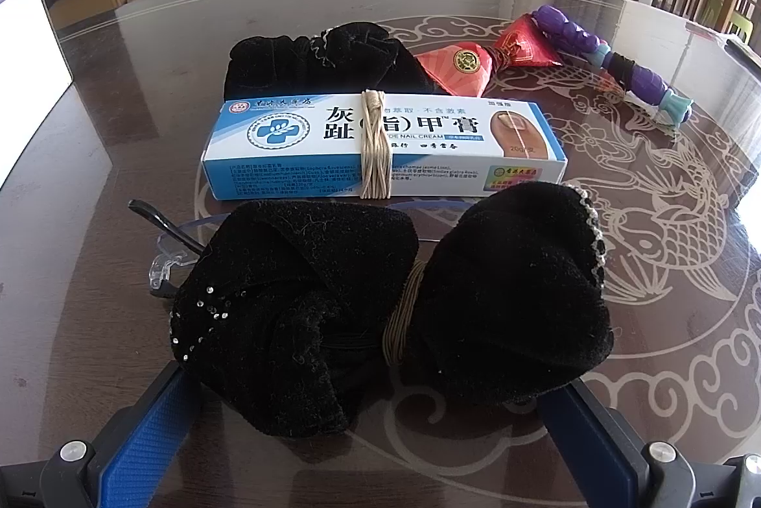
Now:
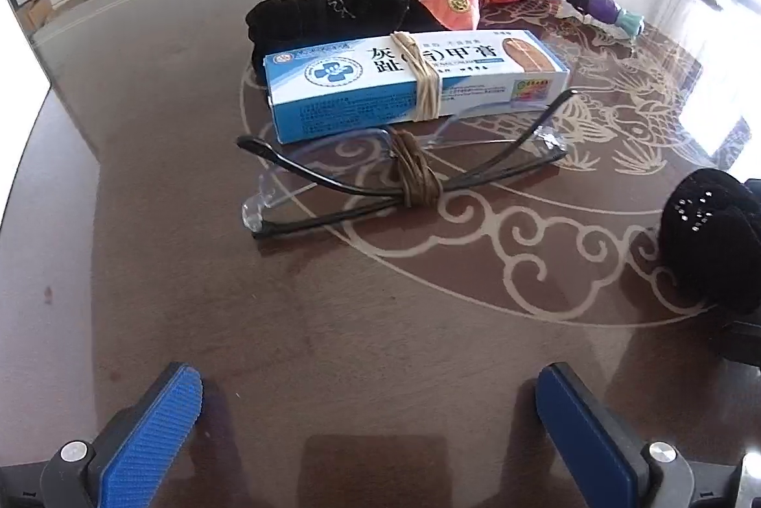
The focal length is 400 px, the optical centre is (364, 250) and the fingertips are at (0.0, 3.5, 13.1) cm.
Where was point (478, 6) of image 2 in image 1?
[492, 67]
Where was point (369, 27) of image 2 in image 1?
[349, 80]
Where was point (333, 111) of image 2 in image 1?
[266, 176]
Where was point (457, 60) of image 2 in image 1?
[424, 132]
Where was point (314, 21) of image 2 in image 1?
[293, 66]
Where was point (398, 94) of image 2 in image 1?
[340, 166]
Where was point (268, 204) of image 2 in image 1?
[178, 263]
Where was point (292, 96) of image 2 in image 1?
[223, 154]
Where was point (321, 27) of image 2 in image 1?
[299, 74]
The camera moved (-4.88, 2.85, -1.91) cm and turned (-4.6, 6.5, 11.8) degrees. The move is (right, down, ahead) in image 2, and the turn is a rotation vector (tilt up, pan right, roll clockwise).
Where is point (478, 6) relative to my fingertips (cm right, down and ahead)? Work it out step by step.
In image 1: (492, 67)
Lens distortion: too large to triangulate
Depth ≈ 22.8 cm
Right of the camera ≈ 7.8 cm
Down from the camera ≈ -16.7 cm
Offset = (right, down, depth) - fingertips = (7.8, -16.7, 22.8) - (0.0, 3.5, 13.1) = (7.8, -20.2, 9.7) cm
If I closed now, would that point be between the fingertips? no
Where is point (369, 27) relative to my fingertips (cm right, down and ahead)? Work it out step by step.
In image 1: (349, 80)
Lens distortion: noticeable, but triangulation still works here
Without the rotation = (349, 80) rotated by (4.6, -6.5, -11.8) degrees = (262, 50)
Parallax in x = 262 - 369 = -107 px
Pixels from centre = 262 - 364 = -102 px
Depth = (focal length * move right - pixels from centre * move ahead) / parallax = (400 * (-4.88) - (-102) * (-1.91)) / (-107) = (-1952 - 194.82) / (-107) = -2146.82 / (-107) = 20.1 cm
Right of the camera ≈ 0.2 cm
Down from the camera ≈ -12.6 cm
Offset = (right, down, depth) - fingertips = (0.2, -12.6, 20.1) - (0.0, 3.5, 13.1) = (0.2, -16.1, 7.0) cm
If I closed now, would that point be between the fingertips? no
